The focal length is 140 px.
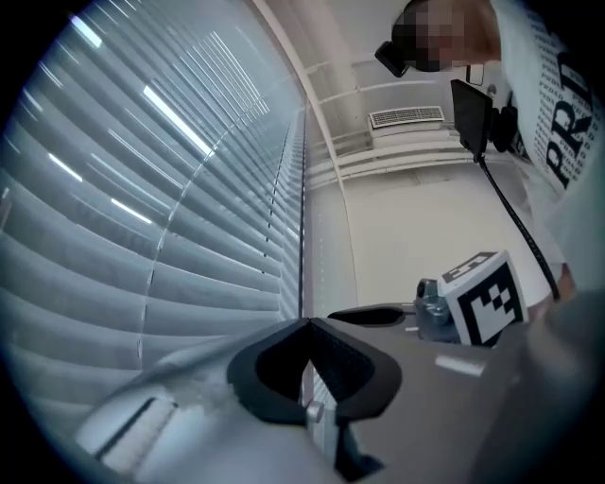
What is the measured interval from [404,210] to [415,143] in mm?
820

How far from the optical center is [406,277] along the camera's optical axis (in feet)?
3.96

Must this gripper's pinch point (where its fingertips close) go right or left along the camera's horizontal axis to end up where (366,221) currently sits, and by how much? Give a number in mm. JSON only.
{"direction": "right", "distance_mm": 703}

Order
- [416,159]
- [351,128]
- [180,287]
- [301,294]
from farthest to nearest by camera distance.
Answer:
[351,128] → [416,159] → [301,294] → [180,287]

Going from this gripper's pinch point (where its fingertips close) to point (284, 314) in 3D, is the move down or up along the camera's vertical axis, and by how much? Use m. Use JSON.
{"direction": "down", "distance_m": 0.039}

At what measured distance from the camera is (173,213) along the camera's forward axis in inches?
3.37

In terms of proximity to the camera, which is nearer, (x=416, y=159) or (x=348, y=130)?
(x=416, y=159)

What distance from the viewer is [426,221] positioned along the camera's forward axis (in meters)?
1.32

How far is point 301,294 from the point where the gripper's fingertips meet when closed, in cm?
7.2

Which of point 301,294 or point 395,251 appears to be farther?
point 395,251

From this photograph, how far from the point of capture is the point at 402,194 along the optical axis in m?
1.55

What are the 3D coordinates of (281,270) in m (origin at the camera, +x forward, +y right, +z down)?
(0.197, -0.033, 0.040)

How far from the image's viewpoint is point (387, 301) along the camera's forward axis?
1.19m

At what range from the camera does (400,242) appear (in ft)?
4.43

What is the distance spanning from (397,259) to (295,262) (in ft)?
4.80

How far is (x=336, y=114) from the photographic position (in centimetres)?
148.6

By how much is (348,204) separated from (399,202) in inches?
24.99

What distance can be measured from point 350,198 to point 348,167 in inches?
15.78

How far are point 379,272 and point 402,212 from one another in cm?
77.8

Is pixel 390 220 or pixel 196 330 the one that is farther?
pixel 390 220

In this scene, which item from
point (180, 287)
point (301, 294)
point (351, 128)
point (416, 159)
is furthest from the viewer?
point (351, 128)

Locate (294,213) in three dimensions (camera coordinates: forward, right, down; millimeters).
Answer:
(234, -17, -49)

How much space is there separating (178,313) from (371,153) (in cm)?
183.3

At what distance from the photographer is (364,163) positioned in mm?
1455

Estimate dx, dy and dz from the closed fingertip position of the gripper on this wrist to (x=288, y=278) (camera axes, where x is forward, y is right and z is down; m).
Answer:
(0.080, -0.030, -0.005)

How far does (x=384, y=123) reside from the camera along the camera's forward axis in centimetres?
113.7

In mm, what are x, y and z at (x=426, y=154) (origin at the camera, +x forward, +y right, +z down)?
(1241, 1463, -1062)
